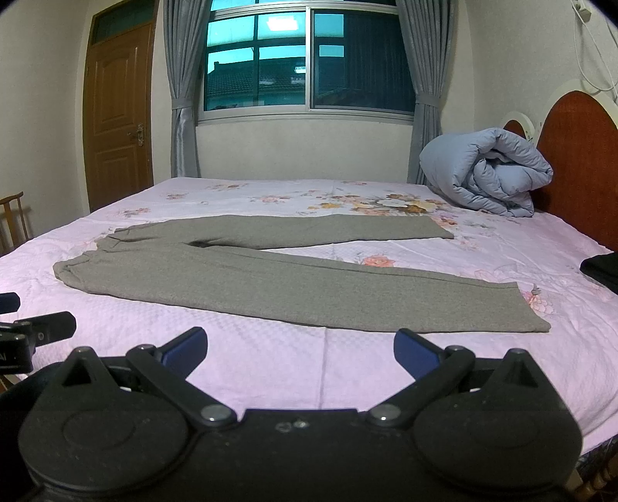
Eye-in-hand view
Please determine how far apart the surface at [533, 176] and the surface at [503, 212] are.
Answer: Approximately 20.1 cm.
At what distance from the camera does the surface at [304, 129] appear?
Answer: I'd estimate 183.5 cm.
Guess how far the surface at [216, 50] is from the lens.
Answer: That's 168.4 cm.
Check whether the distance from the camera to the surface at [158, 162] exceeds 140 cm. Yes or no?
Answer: Yes
